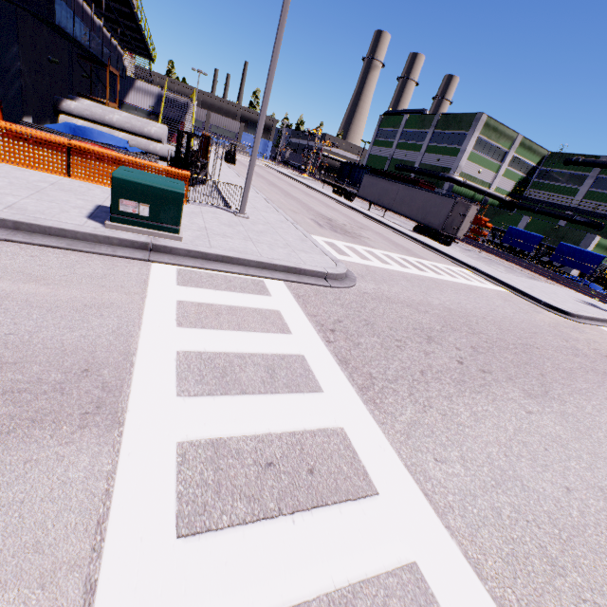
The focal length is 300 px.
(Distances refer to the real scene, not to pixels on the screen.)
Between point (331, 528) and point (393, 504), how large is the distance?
2.44 feet

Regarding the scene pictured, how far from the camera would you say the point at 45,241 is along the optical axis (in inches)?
215

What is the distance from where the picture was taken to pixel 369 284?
934 centimetres

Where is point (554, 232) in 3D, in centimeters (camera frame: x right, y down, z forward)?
(3162, -891, 3825)

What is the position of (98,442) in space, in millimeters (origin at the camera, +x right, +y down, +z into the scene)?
(-1797, 1216, 2656)

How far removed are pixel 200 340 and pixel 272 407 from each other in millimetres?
1518

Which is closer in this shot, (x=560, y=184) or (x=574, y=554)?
(x=574, y=554)

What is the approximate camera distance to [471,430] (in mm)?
4398

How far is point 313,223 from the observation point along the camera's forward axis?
16172 mm

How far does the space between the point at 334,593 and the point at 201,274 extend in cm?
548

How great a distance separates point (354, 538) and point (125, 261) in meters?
5.79

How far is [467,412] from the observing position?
477 cm

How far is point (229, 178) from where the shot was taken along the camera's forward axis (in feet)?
66.5

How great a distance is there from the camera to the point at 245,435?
10.4 feet

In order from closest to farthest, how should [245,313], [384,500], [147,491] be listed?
1. [147,491]
2. [384,500]
3. [245,313]

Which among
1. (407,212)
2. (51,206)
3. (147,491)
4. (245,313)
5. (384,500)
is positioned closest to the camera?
(147,491)

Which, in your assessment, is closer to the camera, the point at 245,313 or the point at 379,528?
the point at 379,528

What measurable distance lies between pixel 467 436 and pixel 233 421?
3231mm

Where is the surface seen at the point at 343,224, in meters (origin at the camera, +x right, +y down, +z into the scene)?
(2.56, -5.04, 19.30)

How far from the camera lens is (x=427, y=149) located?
4812 centimetres

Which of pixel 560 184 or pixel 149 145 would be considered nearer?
pixel 149 145

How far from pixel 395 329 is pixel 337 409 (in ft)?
11.2

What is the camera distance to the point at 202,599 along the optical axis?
1967 millimetres
